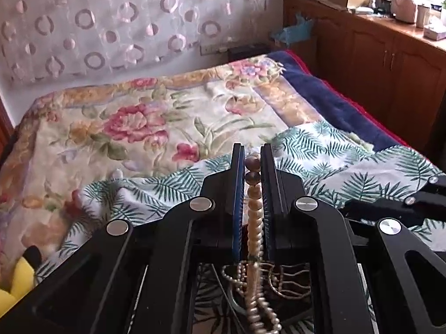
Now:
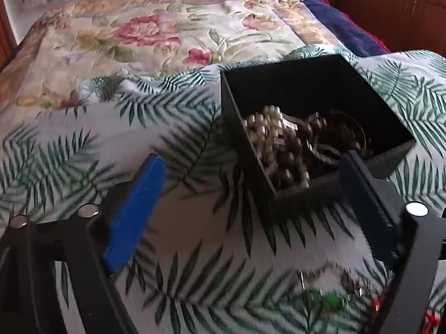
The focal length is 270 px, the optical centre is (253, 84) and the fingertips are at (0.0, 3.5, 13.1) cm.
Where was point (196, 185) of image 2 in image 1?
[196, 315]
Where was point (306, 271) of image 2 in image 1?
out of view
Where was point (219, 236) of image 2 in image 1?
out of view
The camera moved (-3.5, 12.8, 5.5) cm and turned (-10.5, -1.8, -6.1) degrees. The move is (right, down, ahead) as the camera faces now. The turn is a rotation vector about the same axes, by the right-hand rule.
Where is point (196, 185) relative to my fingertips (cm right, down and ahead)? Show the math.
Same point in image 1: (196, 315)
Lens distortion: too large to triangulate
Depth by eye ~ 20.7 cm
Right of the camera ~ -4.6 cm
Down from the camera ~ 8.2 cm
Offset = (right, down, depth) - fingertips = (-4.6, 8.2, 20.7) - (0.0, 3.5, 13.1) = (-4.6, 4.7, 7.6) cm
Between the fingers? no
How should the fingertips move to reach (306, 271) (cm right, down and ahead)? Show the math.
Same point in image 1: out of view, so can't triangulate
Depth by eye ~ 15.5 cm
Right of the camera ~ 3.8 cm
Down from the camera ~ 13.2 cm
Offset = (right, down, depth) - fingertips = (3.8, 13.2, 15.5) - (0.0, 3.5, 13.1) = (3.8, 9.7, 2.4) cm
Between the fingers? no
